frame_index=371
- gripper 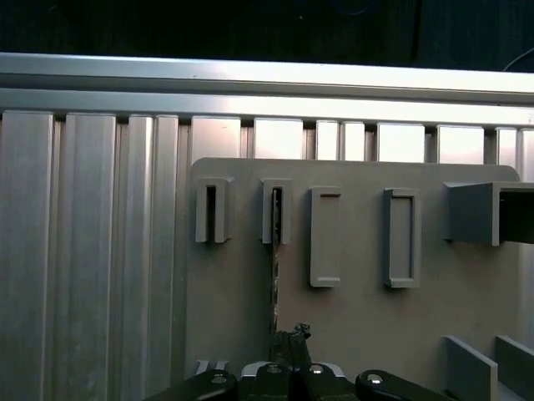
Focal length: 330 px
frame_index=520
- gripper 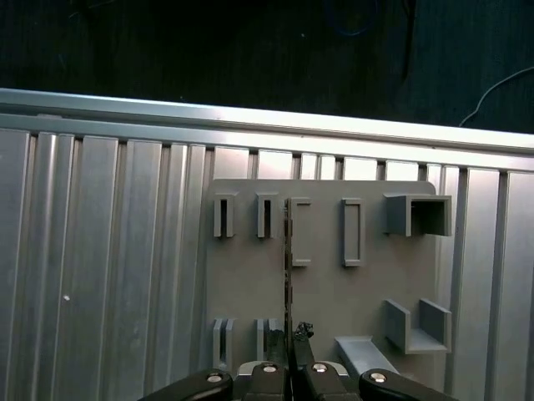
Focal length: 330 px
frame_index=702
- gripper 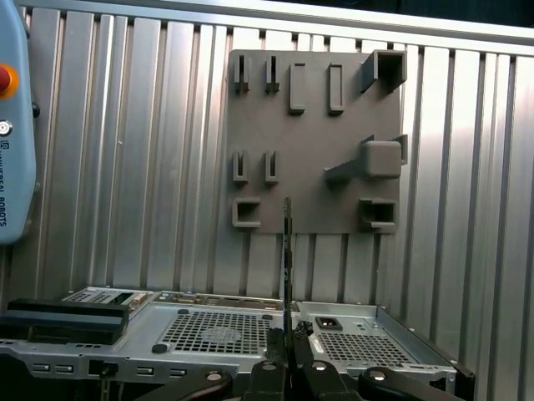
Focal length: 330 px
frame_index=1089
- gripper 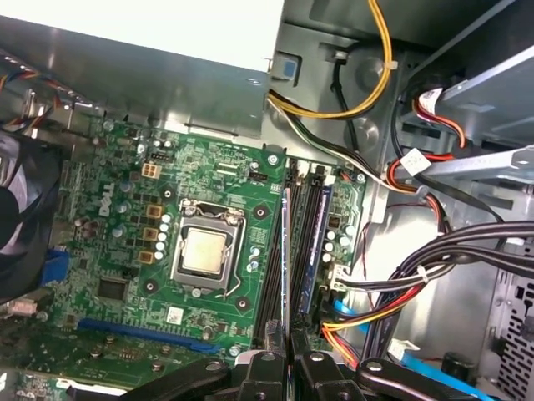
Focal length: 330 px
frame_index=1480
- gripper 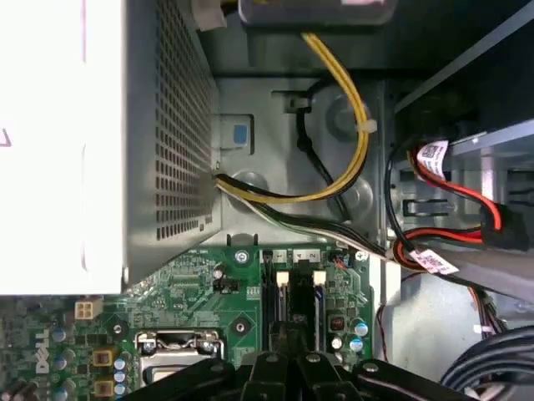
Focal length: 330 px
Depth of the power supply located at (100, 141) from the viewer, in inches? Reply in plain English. The distance between the camera and the power supply located at (100, 141) comes out to 2.4 inches.
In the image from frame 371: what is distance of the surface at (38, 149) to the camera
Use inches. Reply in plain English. Relative to the camera, the surface at (38, 149) sits at a depth of 8.1 inches.
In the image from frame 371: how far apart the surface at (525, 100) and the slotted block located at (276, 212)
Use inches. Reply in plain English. distance from the surface at (525, 100) to the slotted block located at (276, 212) is roughly 7.3 inches
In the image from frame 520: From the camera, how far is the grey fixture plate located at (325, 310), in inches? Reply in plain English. Along the camera's viewing axis, the grey fixture plate located at (325, 310) is 11.7 inches out.
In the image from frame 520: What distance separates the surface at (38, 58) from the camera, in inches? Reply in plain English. Looking through the camera, the surface at (38, 58) is about 43.6 inches away.
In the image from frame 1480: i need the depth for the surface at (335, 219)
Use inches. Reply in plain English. The surface at (335, 219) is at a depth of 8.4 inches.
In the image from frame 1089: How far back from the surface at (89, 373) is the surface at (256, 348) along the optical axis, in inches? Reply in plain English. Subtracting the depth of the surface at (89, 373) from that of the surface at (256, 348) gives 2.5 inches.
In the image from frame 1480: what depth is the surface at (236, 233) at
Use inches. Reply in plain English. The camera is separated from the surface at (236, 233) by 8.4 inches.
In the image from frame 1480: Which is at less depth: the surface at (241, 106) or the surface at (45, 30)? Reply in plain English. Of the surface at (45, 30) and the surface at (241, 106), the one nearer the lens is the surface at (45, 30).
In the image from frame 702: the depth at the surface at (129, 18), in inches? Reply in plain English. By my estimate, the surface at (129, 18) is 15.4 inches from the camera.
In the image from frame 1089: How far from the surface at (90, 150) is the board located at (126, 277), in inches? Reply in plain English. The 3D distance between the board located at (126, 277) and the surface at (90, 150) comes to 4.0 inches.
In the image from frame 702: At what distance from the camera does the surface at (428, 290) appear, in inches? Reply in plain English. In camera coordinates, the surface at (428, 290) has a depth of 15.9 inches.
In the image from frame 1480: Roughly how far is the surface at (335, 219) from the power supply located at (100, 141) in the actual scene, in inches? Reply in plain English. Measured in 3D, the distance from the surface at (335, 219) to the power supply located at (100, 141) is 6.8 inches.
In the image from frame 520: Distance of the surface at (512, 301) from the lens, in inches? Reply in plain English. The camera depth at the surface at (512, 301) is 12.2 inches.
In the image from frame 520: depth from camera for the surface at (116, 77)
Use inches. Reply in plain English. By my estimate, the surface at (116, 77) is 43.7 inches from the camera.
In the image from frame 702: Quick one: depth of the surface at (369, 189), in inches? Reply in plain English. The distance between the camera and the surface at (369, 189) comes out to 15.6 inches.
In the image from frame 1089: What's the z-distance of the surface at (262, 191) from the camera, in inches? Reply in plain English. The camera sees the surface at (262, 191) at a depth of 10.5 inches.
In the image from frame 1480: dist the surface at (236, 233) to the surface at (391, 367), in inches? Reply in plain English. Taking depth into account, the surface at (236, 233) and the surface at (391, 367) are 5.1 inches apart.
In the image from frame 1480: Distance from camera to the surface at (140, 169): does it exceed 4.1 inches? No.
